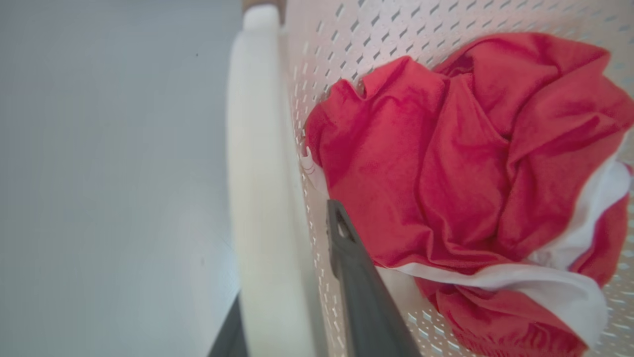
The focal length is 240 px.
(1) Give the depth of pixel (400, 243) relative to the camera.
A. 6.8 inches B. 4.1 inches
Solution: A
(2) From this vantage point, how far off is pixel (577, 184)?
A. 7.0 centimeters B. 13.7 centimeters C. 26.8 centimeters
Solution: B
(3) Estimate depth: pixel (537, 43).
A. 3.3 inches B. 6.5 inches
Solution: B
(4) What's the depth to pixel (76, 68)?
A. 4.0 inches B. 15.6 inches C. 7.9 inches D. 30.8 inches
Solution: C
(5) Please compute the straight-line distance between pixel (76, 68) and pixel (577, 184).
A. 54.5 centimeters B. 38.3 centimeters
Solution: B
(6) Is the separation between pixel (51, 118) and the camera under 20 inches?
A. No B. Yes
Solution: B
